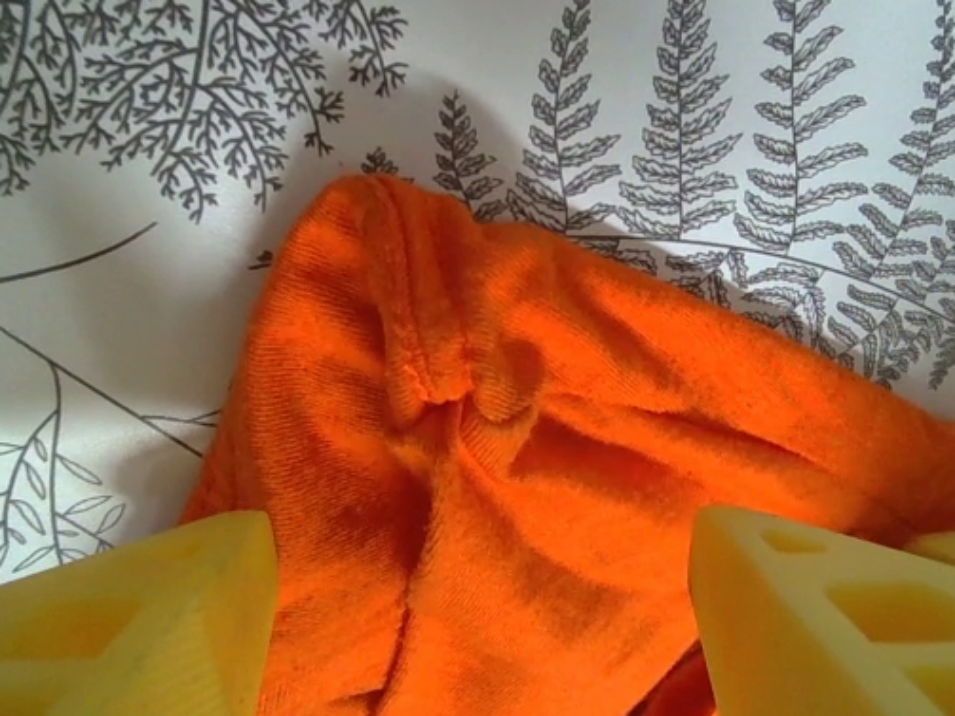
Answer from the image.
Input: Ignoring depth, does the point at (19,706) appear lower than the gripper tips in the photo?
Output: Yes.
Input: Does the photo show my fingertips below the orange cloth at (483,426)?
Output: Yes.
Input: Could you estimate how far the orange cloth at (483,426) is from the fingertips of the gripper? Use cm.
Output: Approximately 1.5 cm.
